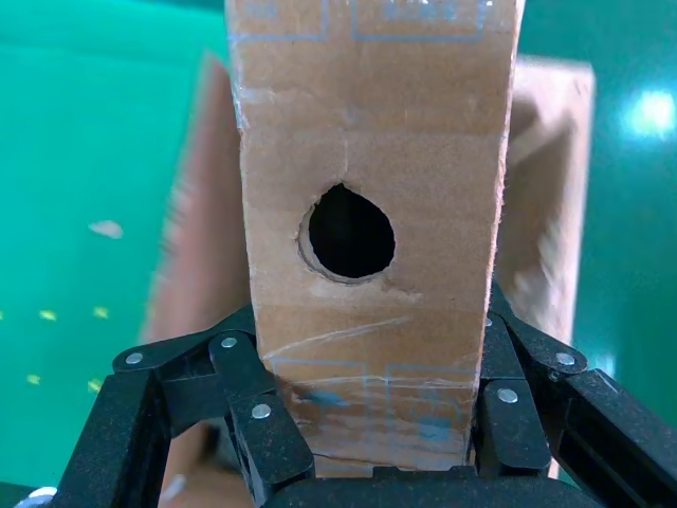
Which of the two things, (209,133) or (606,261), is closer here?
(209,133)

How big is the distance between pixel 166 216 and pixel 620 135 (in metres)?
0.530

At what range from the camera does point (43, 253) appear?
55.0 cm

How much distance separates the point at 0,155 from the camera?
54.7 centimetres

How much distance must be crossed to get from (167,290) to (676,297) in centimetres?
55.0

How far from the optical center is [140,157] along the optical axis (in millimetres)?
540

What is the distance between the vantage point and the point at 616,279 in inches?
20.28

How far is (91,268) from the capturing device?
21.56 inches

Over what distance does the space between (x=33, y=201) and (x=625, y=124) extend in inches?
26.95

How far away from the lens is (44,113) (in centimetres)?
54.3

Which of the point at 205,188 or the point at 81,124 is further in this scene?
the point at 81,124

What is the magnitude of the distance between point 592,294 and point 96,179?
587 mm

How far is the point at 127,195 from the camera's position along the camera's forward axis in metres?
0.542

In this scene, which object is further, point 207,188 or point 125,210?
point 125,210

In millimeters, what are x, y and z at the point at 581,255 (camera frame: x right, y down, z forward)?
(283, 2, 517)

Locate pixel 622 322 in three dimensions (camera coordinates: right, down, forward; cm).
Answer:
(33.4, 8.0, 51.7)

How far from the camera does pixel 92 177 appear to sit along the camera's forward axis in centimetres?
54.3

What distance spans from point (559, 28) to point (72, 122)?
0.562 m

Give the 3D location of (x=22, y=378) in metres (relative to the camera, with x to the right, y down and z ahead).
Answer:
(-0.366, 0.145, 0.556)

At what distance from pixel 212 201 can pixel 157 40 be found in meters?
0.266

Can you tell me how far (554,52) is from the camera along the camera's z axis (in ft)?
1.668
